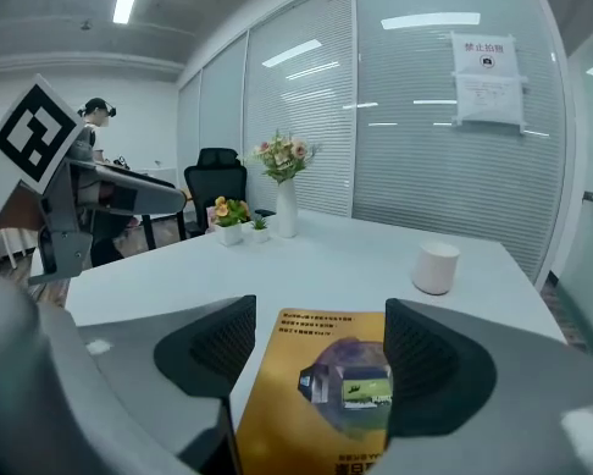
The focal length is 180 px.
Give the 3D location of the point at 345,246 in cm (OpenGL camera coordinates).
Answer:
(15.2, -2.9, -55.9)

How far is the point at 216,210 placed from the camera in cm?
52.3

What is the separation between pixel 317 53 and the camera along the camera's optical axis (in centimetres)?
80.5

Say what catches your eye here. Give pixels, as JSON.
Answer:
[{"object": "mat", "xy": [322, 397]}]

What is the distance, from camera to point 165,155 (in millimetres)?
2655

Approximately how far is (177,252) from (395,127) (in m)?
1.034

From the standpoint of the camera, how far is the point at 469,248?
45.7cm

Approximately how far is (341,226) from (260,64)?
1.484 metres

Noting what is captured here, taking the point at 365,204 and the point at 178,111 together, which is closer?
the point at 365,204

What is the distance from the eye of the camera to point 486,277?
312 millimetres

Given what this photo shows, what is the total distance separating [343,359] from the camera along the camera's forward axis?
0.222 m

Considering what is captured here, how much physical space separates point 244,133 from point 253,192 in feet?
1.722

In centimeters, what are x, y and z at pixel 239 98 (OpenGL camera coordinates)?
(-55.7, 122.7, -137.6)

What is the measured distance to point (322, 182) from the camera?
1.083 m

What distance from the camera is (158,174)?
1.406 metres

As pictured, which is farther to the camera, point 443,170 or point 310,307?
point 443,170

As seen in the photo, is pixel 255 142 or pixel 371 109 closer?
pixel 371 109

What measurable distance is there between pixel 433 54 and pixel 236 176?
1.534 metres
